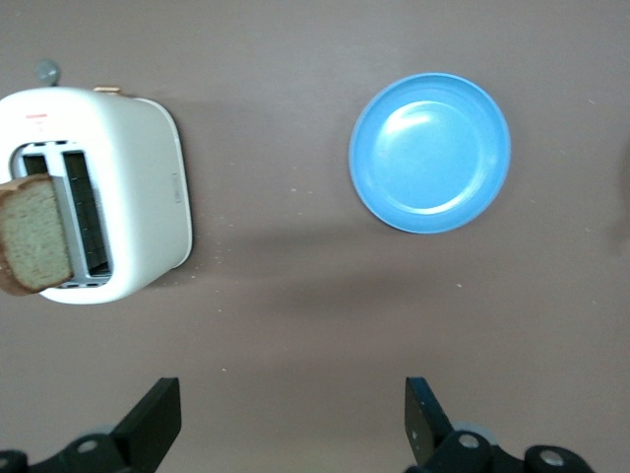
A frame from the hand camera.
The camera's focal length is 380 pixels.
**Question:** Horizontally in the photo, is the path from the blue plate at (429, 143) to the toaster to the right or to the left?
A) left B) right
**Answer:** A

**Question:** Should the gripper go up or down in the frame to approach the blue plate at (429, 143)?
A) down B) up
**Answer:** B

